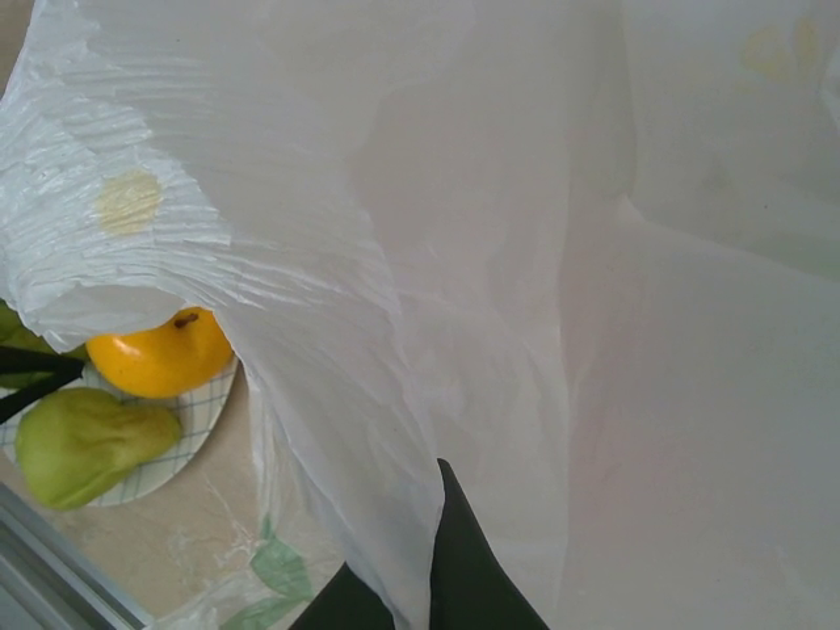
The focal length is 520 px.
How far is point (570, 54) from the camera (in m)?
0.28
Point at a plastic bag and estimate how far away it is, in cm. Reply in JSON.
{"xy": [520, 242], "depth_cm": 27.8}
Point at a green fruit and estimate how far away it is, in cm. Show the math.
Position in the image: (80, 442)
Endpoints: (59, 390), (120, 479)
Span in the image = sqrt((120 - 59)^2 + (479 - 390)^2) = 108 px
True span: about 6.5 cm
Distance from the camera = focal length * true span / span in the image = 520 * 6.5 / 108 = 31.3 cm
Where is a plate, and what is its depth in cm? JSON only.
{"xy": [197, 407], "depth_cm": 33.1}
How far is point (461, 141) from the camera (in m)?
0.29
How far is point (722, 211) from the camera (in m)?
0.25
